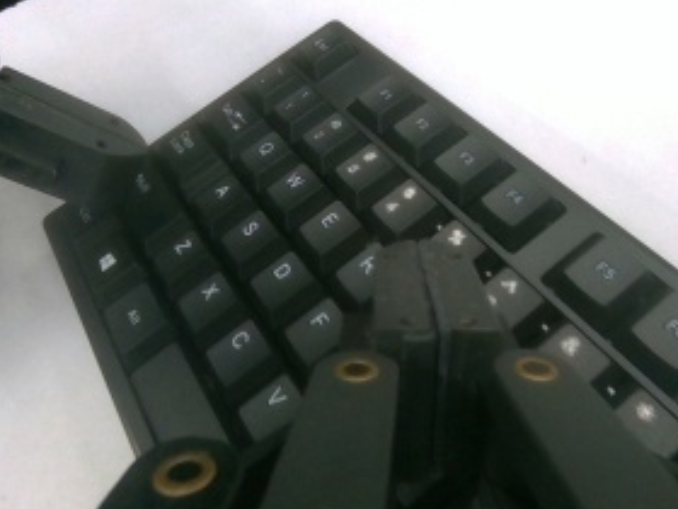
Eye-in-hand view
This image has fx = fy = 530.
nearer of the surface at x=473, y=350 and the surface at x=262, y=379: surface at x=473, y=350
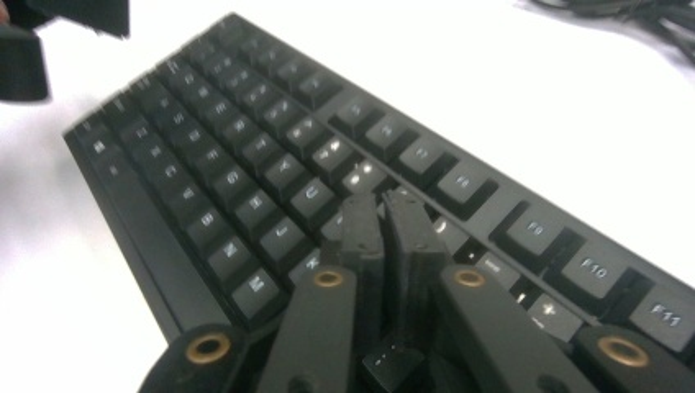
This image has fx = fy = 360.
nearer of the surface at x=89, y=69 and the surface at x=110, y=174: surface at x=110, y=174
